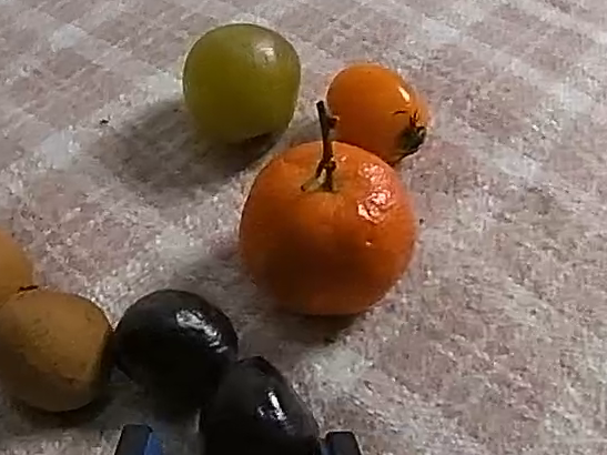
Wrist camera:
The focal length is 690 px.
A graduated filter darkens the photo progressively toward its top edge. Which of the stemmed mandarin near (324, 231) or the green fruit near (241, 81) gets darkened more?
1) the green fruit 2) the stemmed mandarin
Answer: 1
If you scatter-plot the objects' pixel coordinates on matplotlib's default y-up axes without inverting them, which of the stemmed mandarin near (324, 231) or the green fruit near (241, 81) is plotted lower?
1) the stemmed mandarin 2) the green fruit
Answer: 2
